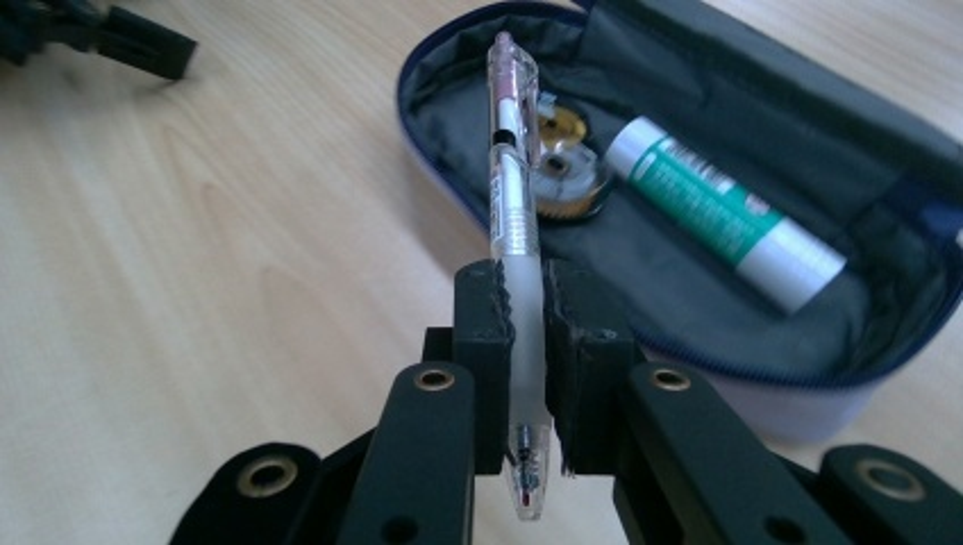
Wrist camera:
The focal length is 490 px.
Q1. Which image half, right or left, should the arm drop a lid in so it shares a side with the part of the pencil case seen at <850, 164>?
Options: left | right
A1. right

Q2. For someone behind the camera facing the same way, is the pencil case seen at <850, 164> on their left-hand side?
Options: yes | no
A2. no

